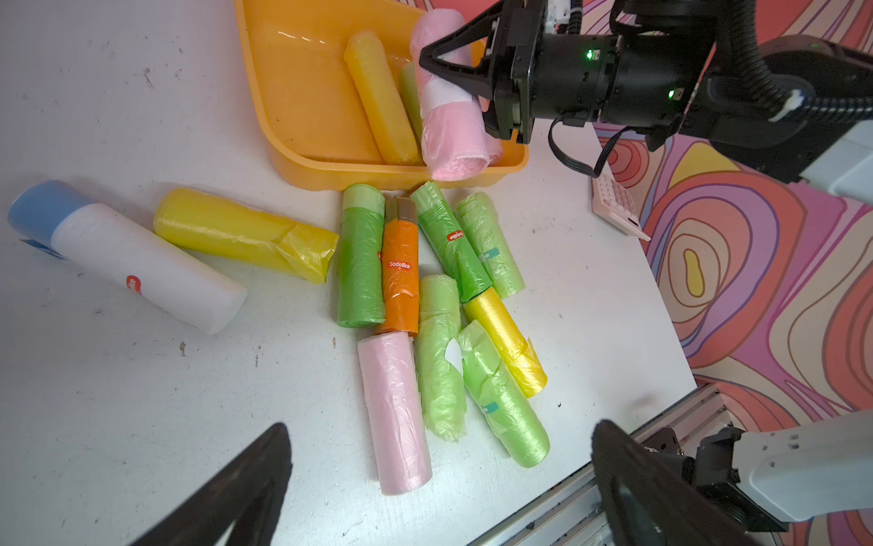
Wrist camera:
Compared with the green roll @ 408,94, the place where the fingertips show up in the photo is lower.
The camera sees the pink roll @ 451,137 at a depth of 25cm.
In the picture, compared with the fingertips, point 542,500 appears lower.
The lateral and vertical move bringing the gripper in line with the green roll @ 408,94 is 4cm left and 10cm up.
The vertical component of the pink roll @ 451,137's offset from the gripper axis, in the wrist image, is 6cm up.
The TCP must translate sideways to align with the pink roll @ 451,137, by 1cm right.
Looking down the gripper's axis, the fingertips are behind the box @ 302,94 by 37cm.
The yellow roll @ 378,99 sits 39cm from the gripper's fingertips.
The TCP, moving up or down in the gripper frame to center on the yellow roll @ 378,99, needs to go 9cm up.
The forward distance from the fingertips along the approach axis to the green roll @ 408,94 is 41cm.
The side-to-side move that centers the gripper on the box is 17cm left.
